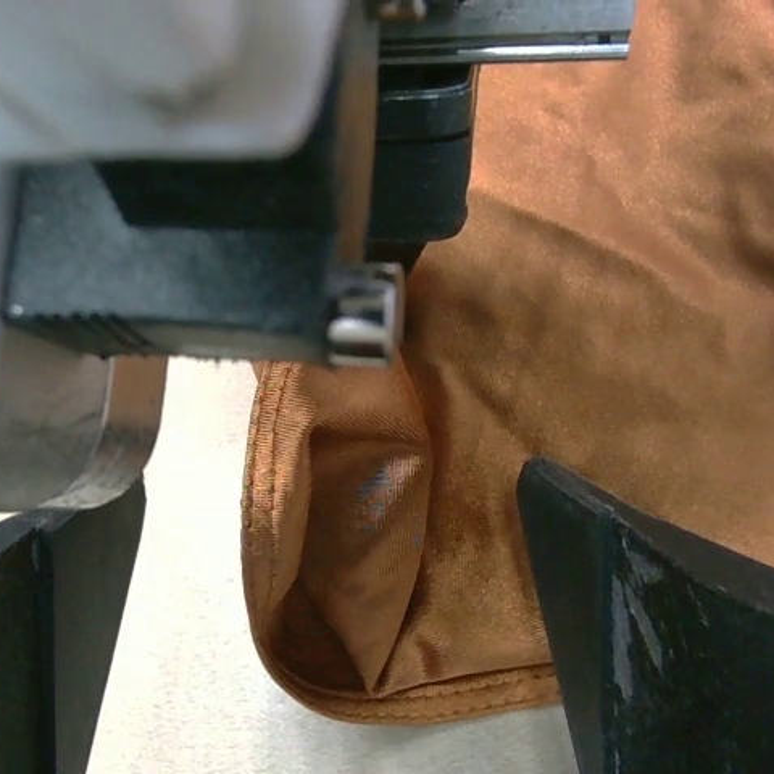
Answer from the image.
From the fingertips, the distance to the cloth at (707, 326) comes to 3.9 in.
